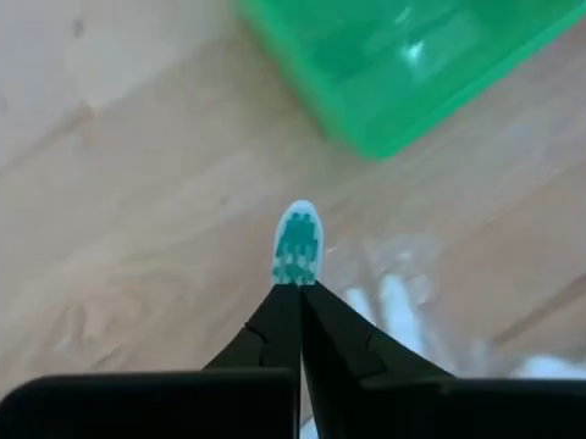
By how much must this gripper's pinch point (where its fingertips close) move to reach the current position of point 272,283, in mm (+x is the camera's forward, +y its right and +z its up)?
(67, -11, -8)

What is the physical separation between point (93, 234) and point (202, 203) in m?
0.051

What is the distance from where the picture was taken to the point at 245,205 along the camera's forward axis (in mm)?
176

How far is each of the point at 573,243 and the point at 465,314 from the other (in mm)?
58

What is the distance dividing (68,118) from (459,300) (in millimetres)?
195

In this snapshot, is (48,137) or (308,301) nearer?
(308,301)

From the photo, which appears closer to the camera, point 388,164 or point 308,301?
point 308,301

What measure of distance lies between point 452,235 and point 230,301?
10.4 centimetres

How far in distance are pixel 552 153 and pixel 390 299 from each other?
0.099 m

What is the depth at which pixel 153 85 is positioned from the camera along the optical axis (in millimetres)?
173

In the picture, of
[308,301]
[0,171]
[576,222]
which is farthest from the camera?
[576,222]

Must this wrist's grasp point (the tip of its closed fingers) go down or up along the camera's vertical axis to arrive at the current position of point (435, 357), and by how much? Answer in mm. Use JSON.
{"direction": "down", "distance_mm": 43}

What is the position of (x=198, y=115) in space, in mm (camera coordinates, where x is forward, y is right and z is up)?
(175, -43, 47)

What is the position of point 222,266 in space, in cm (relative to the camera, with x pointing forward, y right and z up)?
(17.5, -3.2, -2.1)

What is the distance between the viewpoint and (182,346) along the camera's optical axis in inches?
6.84

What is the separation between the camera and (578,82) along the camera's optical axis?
7.40 inches

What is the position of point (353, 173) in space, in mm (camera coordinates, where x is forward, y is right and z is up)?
(180, 27, 20)

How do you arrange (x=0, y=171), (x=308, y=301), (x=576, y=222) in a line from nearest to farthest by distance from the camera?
(x=308, y=301), (x=0, y=171), (x=576, y=222)

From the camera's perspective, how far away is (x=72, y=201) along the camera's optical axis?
170 millimetres

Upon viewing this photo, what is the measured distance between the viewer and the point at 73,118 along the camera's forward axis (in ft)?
0.559

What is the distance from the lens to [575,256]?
0.615 ft

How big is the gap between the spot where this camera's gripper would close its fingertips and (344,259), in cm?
7.3

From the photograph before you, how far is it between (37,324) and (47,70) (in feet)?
0.379

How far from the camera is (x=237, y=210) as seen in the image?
176 millimetres

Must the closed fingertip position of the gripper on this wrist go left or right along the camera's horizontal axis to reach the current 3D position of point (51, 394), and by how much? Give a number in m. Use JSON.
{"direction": "left", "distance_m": 0.024}

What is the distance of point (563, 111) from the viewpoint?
187 mm

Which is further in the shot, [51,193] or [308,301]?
[51,193]
